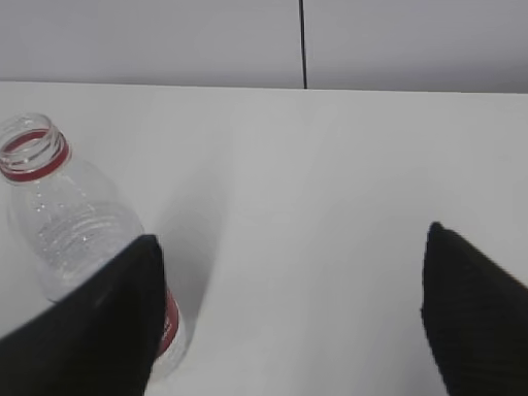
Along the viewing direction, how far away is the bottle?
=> 10.2 inches
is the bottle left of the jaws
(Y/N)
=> Y
